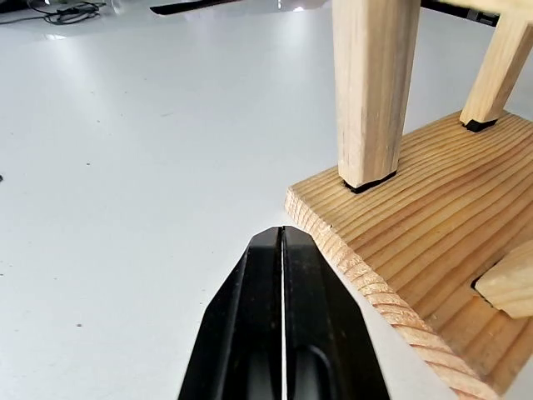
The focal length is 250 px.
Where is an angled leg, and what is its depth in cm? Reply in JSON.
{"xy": [375, 31], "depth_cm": 10.3}
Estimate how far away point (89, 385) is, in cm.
10.6
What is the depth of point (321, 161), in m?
0.212
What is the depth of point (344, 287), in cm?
6.6
